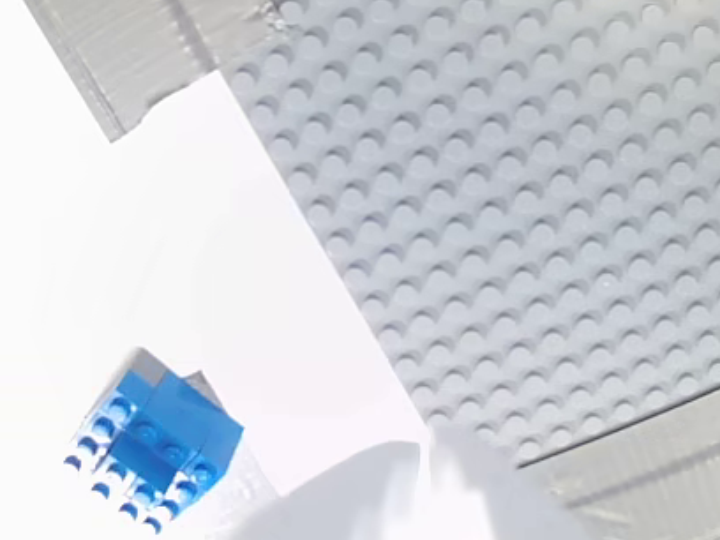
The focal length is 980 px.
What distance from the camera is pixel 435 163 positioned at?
20.0cm

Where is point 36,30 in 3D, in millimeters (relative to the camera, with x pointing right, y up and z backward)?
(-73, 54, -201)

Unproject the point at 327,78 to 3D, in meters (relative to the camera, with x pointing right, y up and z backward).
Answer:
(-0.007, 0.039, -0.195)

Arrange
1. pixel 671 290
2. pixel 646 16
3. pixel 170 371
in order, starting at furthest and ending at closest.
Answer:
pixel 170 371 > pixel 671 290 > pixel 646 16

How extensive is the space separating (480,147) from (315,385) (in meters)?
0.070

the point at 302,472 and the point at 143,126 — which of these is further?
the point at 302,472

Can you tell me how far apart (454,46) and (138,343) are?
104mm

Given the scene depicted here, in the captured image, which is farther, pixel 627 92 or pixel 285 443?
pixel 285 443

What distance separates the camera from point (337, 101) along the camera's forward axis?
0.650ft

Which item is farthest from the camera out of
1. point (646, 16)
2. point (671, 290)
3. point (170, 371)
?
point (170, 371)

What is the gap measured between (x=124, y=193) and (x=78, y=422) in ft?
0.222

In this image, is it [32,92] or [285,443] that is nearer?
[32,92]

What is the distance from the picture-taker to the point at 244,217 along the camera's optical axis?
0.698 feet

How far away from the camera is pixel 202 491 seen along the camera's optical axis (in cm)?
22.0

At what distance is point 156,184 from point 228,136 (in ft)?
0.069

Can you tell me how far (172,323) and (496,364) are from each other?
7.6 cm

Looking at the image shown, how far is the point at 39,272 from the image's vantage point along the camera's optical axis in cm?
22.7

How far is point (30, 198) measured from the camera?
0.719 feet

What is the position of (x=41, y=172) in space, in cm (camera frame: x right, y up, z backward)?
(-7.5, 2.3, -21.6)

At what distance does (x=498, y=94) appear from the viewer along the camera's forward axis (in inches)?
7.57

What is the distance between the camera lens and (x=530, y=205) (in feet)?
0.655

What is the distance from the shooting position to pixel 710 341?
0.677 feet

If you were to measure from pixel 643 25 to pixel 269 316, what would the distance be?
0.348ft
